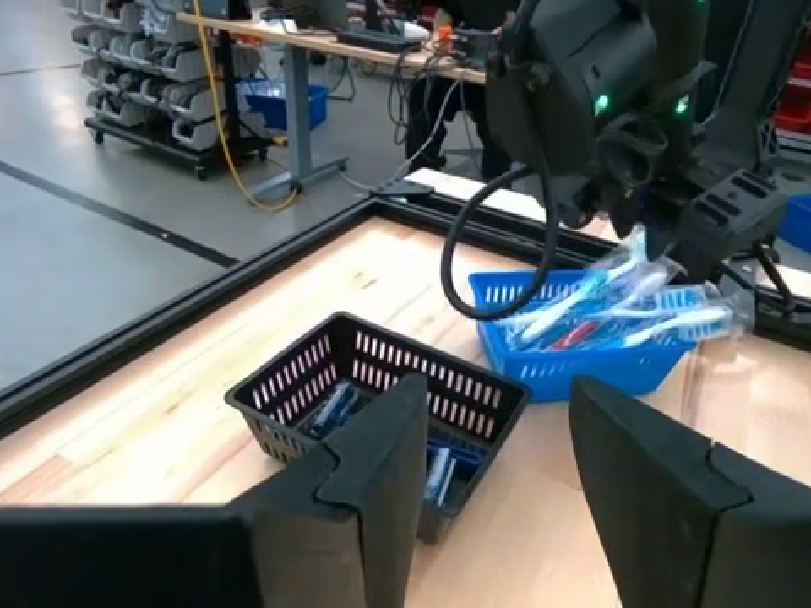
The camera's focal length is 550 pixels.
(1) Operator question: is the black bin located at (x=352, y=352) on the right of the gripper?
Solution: no
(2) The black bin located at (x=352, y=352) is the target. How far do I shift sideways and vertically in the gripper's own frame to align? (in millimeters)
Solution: The gripper should go 84 millimeters left and 111 millimeters down.
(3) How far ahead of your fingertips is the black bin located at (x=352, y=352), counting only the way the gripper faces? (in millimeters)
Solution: It's 268 millimeters.
